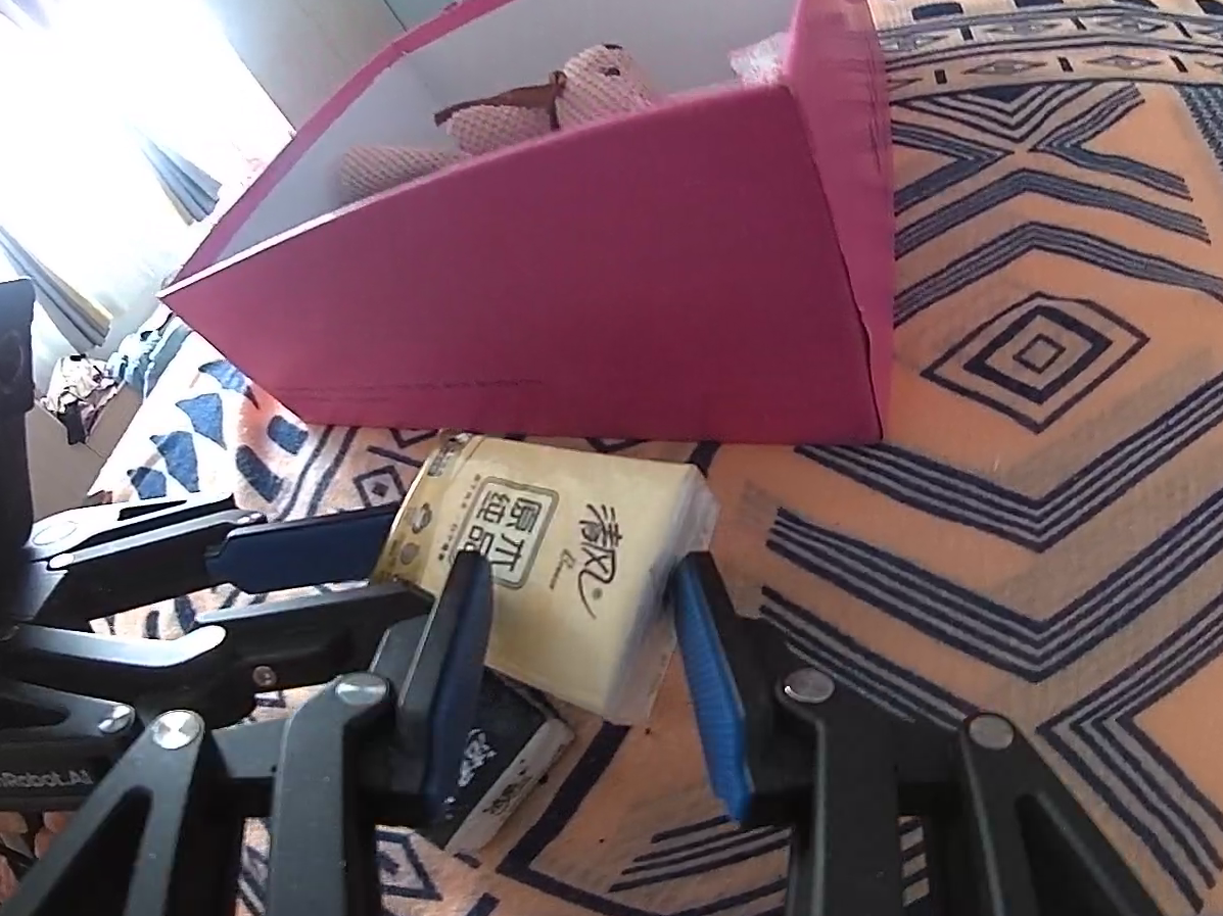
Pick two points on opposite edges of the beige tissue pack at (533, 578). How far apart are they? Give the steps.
Actual size ≈ 5.0 cm
Edge pixels: (500, 673), (579, 450)
Size in pixels = √((579 − 500)² + (673 − 450)²) = 237 px
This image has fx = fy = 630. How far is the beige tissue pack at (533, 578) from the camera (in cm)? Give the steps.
Depth = focal length × actual size ÷ size in pixels = 630 × 5.0 ÷ 237 = 13.3 cm
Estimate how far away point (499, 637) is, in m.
0.124
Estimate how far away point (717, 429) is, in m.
0.174
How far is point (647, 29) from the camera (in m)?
0.294
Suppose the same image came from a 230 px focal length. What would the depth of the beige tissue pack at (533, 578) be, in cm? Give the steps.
Depth = focal length × actual size ÷ size in pixels = 230 × 5.0 ÷ 237 = 4.9 cm
